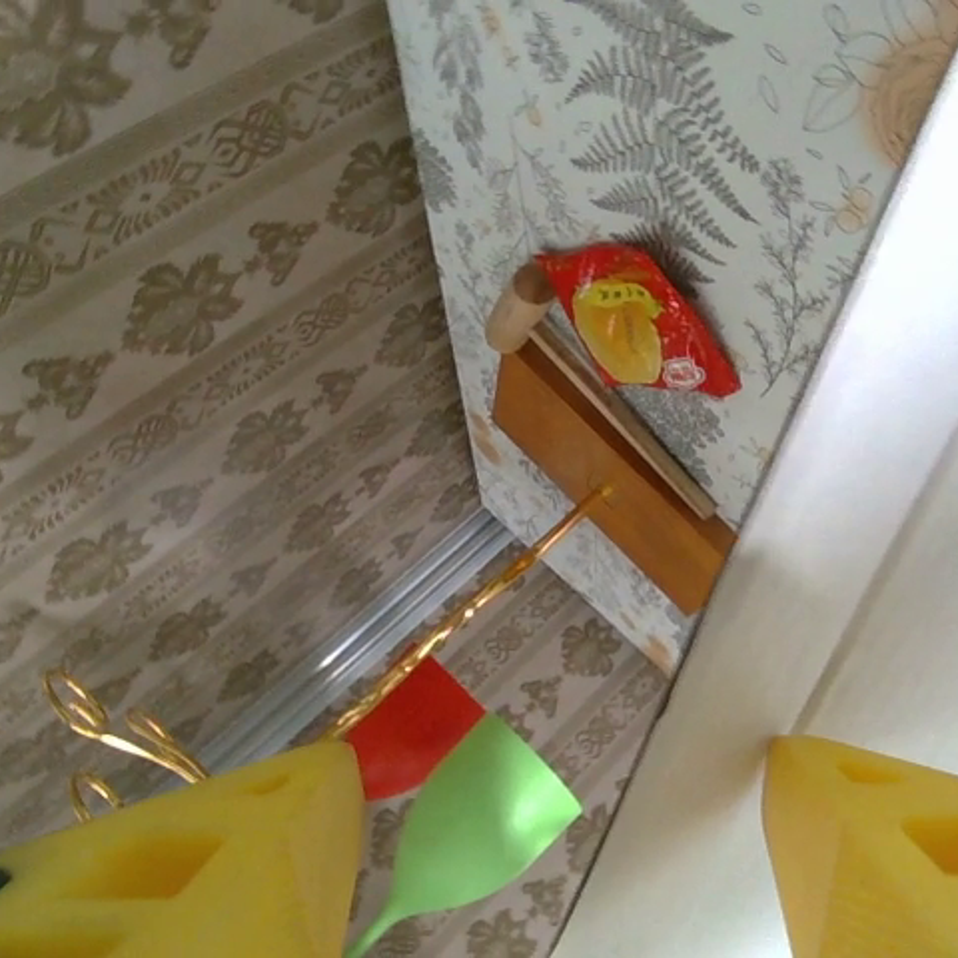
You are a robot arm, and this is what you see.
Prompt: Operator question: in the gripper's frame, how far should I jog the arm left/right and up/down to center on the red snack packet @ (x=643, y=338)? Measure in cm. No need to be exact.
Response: It's 4 centimetres right and 3 centimetres down.

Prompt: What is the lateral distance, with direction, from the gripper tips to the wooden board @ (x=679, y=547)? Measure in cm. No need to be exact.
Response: About 8 centimetres right, I think.

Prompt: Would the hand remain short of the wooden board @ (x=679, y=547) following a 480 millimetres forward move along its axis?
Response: No

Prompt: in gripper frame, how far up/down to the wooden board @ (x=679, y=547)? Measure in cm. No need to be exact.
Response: Move 18 centimetres down.

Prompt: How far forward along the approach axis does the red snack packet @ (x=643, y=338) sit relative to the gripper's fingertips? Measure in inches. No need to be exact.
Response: Roughly 12 inches ahead of the tips.

